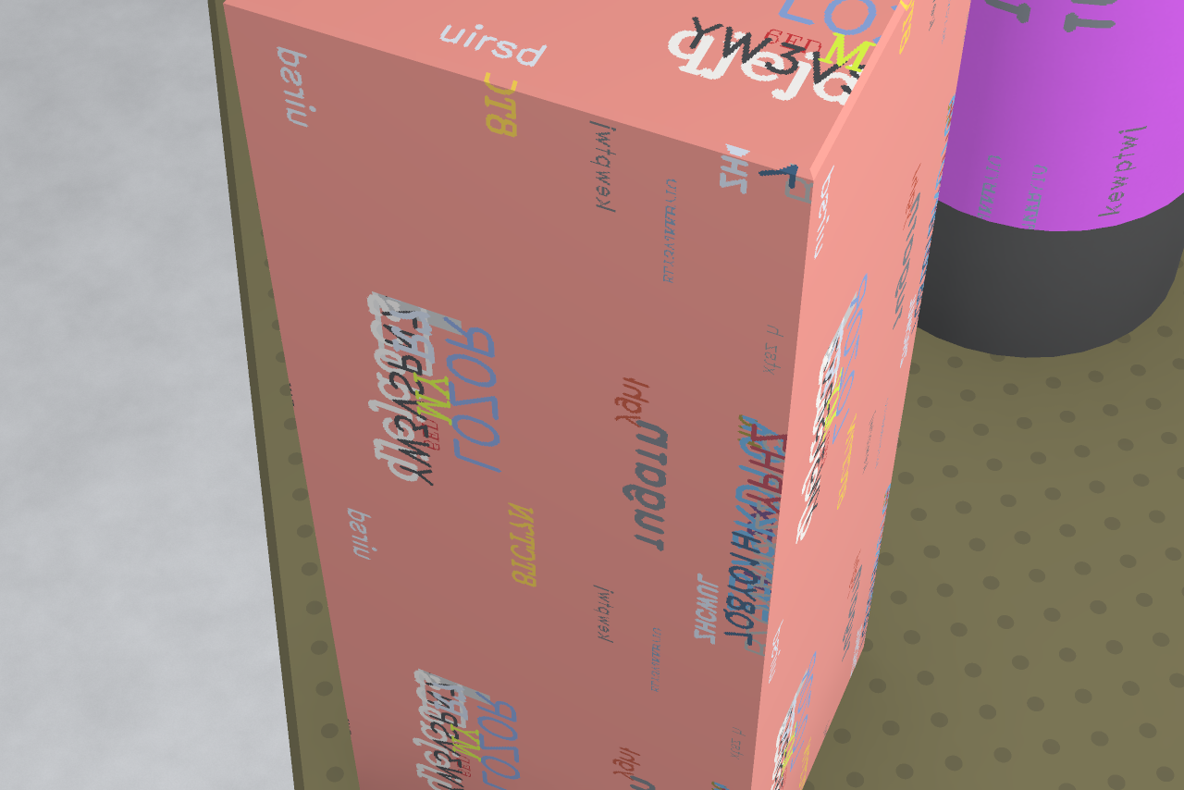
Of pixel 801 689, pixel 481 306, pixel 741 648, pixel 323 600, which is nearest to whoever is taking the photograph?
pixel 481 306

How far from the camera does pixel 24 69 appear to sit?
162.6cm

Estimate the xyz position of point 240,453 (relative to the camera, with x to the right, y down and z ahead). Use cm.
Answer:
(-22.5, 3.8, 139.2)

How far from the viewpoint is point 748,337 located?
26.6 centimetres

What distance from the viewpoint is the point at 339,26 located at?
0.845ft

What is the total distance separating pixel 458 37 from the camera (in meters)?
0.26

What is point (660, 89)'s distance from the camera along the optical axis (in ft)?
0.82

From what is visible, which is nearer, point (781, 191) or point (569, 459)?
point (781, 191)

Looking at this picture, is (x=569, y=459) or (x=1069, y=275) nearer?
(x=569, y=459)

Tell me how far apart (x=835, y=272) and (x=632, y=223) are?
0.03 m

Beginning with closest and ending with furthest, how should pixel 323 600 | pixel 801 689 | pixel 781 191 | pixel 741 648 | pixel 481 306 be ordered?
1. pixel 781 191
2. pixel 481 306
3. pixel 741 648
4. pixel 801 689
5. pixel 323 600

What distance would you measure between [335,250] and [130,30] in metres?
1.43

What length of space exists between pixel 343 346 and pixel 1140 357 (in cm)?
23.4

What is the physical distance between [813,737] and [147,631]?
0.96m

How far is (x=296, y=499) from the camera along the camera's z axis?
0.46m

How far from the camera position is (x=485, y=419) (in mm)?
302

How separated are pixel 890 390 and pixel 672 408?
0.256ft

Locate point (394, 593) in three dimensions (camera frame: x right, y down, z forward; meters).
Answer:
(-0.032, 0.032, 0.348)

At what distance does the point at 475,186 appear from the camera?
267mm

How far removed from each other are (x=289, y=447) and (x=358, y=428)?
0.490 ft

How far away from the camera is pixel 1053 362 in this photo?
1.567 ft

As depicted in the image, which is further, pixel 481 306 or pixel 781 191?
pixel 481 306

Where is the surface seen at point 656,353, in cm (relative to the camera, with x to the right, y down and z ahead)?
(0.8, -0.5, 27.6)
